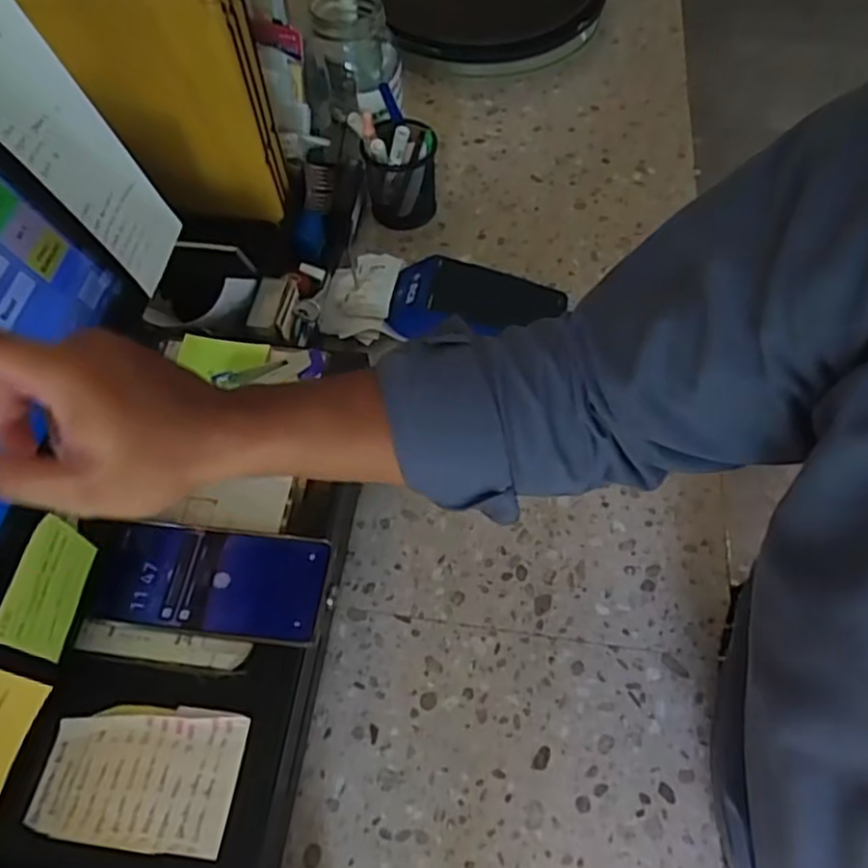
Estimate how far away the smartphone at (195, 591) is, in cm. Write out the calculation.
Opposite edges: (99, 566), (323, 596)
True span parallel to the image plane ≈ 16.6 cm
Span in the image = √((323 - 99)² + (596 - 566)²) = 226 px
Focal length ≈ 680 px
Depth = focal length × true span / span in the image = 680 × 16.6 / 226 = 49.9 cm
